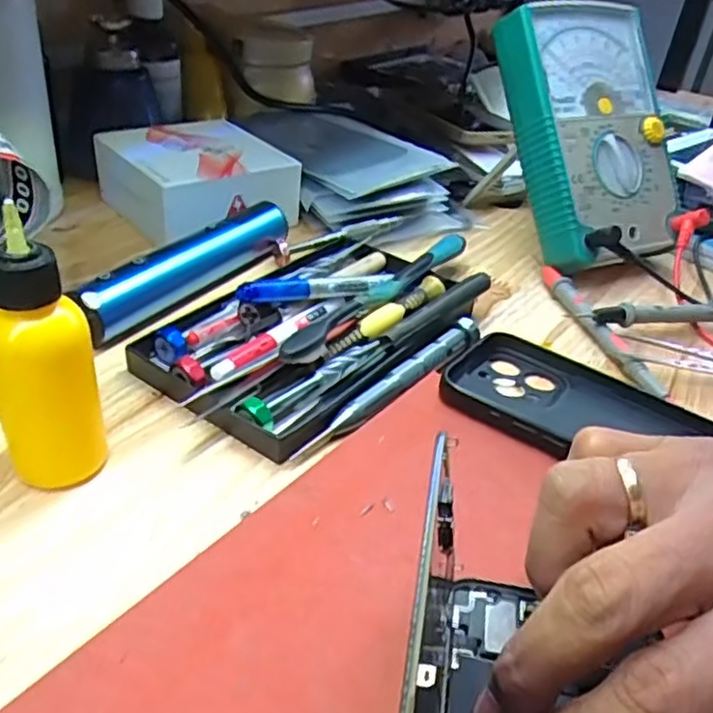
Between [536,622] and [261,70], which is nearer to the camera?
[536,622]

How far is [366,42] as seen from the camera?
2.672 feet

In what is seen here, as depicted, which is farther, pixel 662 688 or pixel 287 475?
pixel 287 475

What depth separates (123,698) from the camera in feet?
0.62

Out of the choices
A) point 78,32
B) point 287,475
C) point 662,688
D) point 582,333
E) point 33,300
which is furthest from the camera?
point 78,32

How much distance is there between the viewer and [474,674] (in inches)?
7.66

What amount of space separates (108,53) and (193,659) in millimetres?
415

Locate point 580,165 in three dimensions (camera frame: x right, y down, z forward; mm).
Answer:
(141, -120, 430)

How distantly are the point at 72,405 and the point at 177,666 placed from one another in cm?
9.9

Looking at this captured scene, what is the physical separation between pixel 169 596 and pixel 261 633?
0.03m

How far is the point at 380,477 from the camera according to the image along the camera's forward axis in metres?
0.28

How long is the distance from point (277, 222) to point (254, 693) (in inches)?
11.89

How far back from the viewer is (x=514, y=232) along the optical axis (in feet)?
1.68

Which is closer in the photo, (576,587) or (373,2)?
(576,587)

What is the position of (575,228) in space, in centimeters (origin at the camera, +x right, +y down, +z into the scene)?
(13.6, -7.9, 42.4)

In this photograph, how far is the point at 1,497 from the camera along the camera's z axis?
0.26 meters

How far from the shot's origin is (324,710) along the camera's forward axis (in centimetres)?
19.3

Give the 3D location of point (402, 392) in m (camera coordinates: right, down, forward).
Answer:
(0.021, 0.017, 0.320)

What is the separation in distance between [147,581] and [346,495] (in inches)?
3.06

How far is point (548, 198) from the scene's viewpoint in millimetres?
432

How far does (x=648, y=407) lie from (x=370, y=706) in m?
0.21

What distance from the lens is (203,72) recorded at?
564mm

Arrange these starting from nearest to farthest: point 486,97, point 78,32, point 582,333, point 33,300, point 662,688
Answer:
point 662,688 → point 33,300 → point 582,333 → point 78,32 → point 486,97
